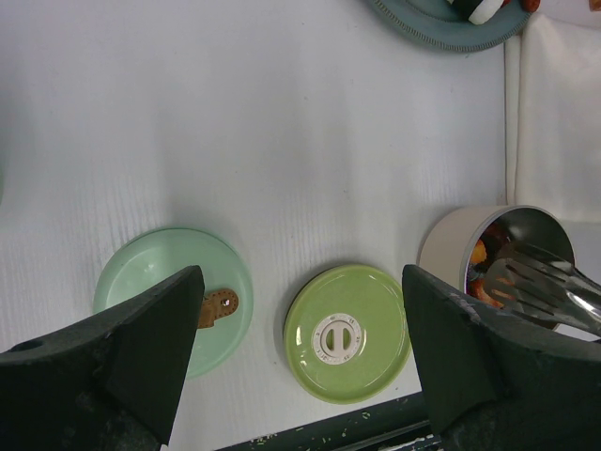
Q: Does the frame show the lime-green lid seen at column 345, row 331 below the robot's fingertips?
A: yes
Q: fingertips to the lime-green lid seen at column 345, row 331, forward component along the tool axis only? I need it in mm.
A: 43 mm
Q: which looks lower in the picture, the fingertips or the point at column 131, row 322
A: the point at column 131, row 322
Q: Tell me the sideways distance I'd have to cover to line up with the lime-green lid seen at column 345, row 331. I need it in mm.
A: right: 35 mm
